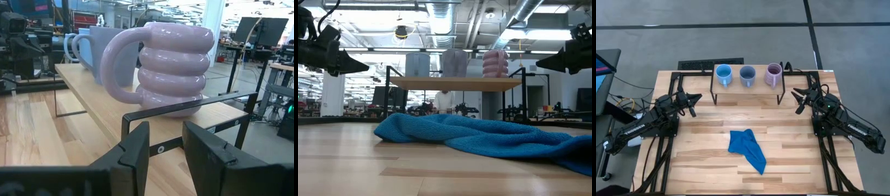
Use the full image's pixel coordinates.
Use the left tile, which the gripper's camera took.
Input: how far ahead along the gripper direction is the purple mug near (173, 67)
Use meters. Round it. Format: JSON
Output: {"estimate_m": 0.10}
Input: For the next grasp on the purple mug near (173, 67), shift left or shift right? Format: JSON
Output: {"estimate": "right"}
